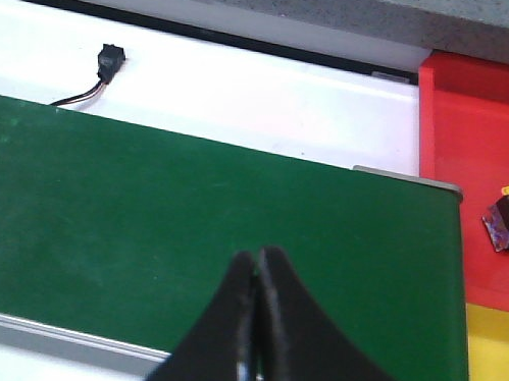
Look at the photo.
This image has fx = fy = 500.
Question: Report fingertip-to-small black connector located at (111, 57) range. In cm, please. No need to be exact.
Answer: 41cm.

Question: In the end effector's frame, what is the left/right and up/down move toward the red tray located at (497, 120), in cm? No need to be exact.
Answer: Right 24cm; down 7cm.

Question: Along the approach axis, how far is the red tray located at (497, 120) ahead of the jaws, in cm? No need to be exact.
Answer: 37cm.

